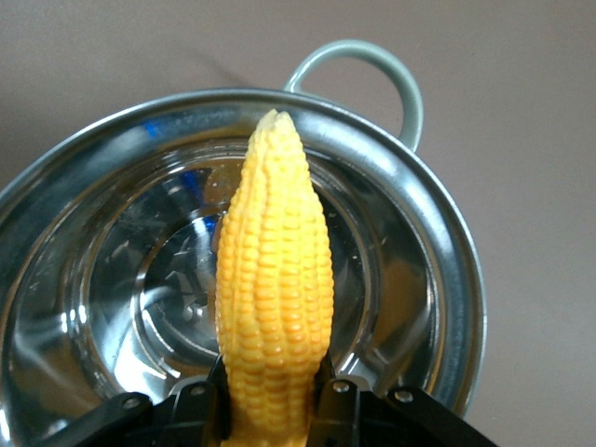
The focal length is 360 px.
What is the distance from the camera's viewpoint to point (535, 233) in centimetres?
35.4

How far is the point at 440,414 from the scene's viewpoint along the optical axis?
100mm

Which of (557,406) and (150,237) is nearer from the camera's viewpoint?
(150,237)

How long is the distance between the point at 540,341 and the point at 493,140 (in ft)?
0.728

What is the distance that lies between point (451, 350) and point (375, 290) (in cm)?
5.6

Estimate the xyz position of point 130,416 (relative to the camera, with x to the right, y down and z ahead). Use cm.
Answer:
(-4.8, 5.5, 10.2)

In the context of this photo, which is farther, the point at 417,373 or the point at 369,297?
the point at 369,297

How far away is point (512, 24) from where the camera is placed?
0.313m

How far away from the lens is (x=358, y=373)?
231mm

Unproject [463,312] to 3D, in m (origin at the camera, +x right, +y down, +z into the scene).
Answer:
(0.084, 0.045, 0.184)

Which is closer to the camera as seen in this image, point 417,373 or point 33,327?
point 33,327

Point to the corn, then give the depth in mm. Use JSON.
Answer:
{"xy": [272, 280], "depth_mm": 119}

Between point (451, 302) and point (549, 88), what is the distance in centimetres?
27.2

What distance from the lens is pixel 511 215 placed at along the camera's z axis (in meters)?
0.344

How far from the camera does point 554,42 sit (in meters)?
0.327

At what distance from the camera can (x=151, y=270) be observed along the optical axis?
236mm

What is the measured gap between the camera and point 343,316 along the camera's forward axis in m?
0.241

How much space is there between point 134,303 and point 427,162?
0.255 metres
